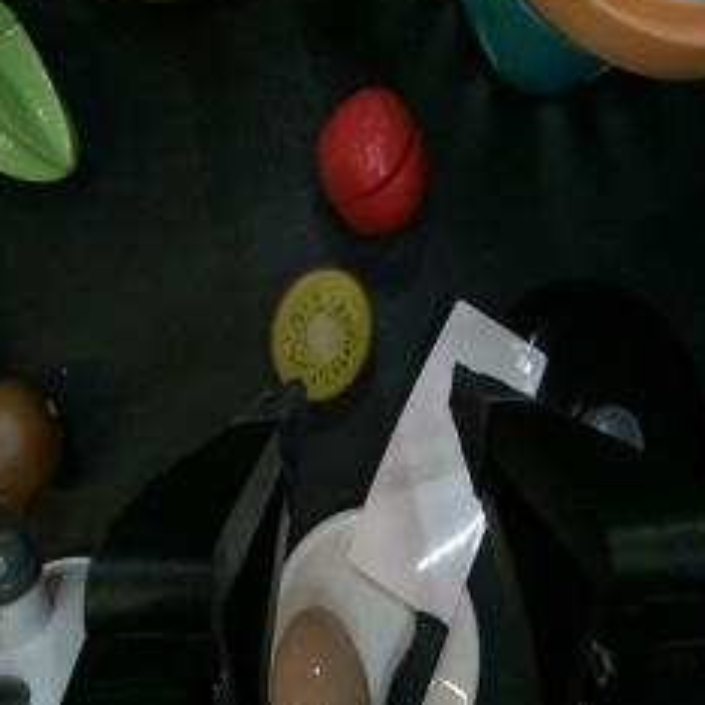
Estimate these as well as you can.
Between the red tomato at (372, 155) and the spot at (182, 350), the one closer to the camera is the red tomato at (372, 155).
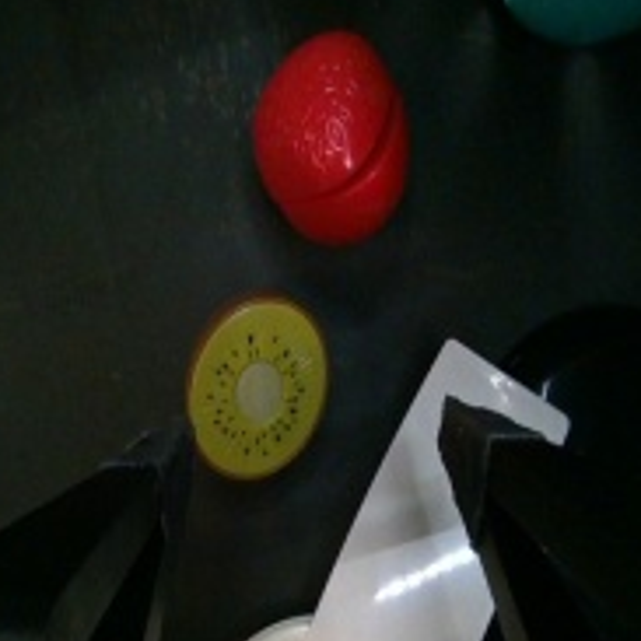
Between the black counter at (54, 243) and the red round fruit at (331, 131), the one closer to the camera is the red round fruit.
